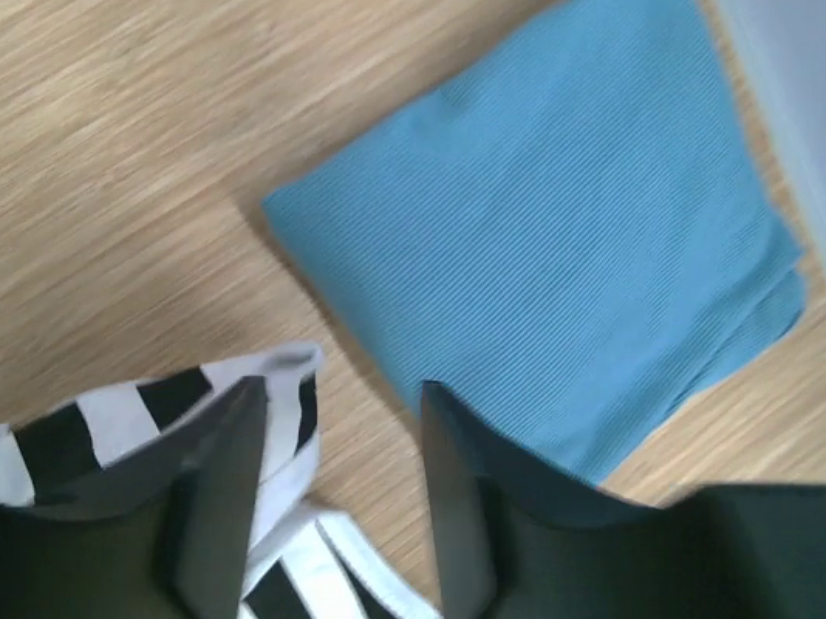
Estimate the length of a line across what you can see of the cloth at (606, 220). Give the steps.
Actual span: about 15.8 cm
Edge pixels: (384, 373), (738, 130)
Span in pixels = sqrt((738 - 384)^2 + (373 - 130)^2) = 429 px
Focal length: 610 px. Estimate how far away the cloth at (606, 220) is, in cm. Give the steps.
Distance from the camera = focal length * actual span / span in pixels = 610 * 15.8 / 429 = 22.5 cm
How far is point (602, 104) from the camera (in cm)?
20.6
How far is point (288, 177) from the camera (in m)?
0.224
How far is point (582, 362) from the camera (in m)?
0.219
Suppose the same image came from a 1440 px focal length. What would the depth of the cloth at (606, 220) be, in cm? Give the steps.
Distance from the camera = focal length * actual span / span in pixels = 1440 * 15.8 / 429 = 53.0 cm
